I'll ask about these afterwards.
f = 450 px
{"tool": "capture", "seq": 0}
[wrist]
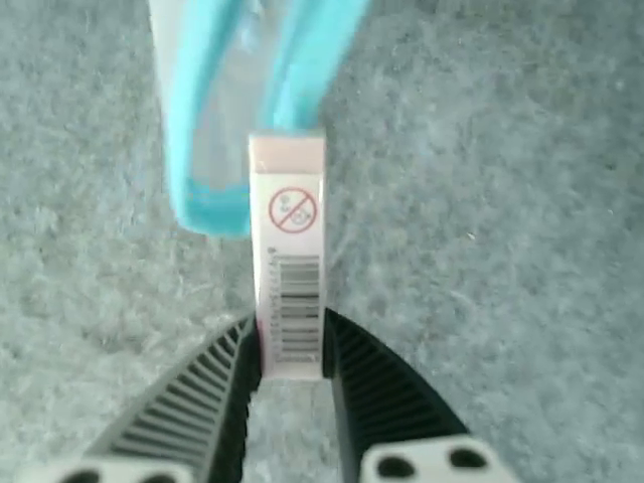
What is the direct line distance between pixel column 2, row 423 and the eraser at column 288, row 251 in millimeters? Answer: 257
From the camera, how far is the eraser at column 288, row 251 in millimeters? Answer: 111
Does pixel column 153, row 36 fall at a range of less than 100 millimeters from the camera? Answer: no
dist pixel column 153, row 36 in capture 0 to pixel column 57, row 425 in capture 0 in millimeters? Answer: 213
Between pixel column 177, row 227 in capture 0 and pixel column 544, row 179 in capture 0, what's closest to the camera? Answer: pixel column 544, row 179 in capture 0
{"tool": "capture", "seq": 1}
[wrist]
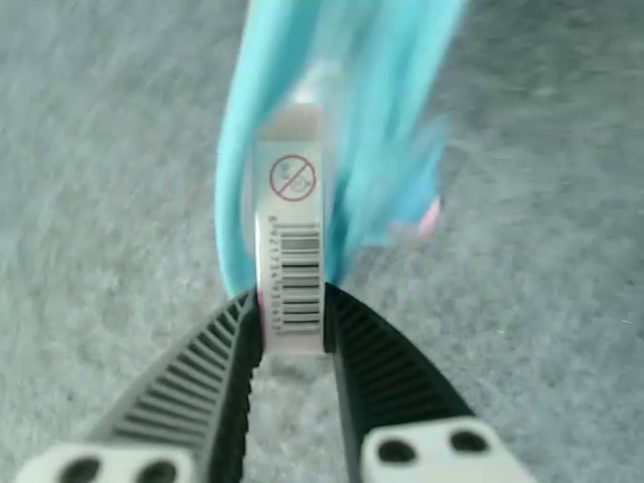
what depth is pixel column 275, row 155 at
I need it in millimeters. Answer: 118
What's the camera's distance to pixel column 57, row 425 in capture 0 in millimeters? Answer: 254
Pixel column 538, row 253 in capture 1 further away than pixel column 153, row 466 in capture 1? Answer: yes
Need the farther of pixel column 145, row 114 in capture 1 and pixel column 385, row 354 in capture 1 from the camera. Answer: pixel column 145, row 114 in capture 1
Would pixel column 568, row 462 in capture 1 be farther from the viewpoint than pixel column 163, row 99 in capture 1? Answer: no
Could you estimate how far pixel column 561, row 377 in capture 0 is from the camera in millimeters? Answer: 189
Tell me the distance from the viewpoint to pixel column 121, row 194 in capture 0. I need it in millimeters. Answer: 224
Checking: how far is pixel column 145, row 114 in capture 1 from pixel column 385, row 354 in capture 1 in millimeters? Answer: 211
